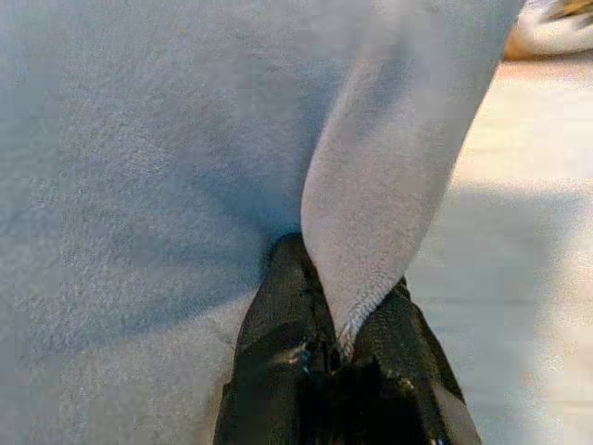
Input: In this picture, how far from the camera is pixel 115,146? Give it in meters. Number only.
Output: 0.078
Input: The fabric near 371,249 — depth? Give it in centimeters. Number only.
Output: 6.9
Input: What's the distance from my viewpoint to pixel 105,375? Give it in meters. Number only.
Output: 0.069
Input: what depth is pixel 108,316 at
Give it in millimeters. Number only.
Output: 73
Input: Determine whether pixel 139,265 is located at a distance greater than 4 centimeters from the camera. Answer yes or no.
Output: Yes.
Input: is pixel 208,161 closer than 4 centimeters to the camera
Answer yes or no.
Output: No.
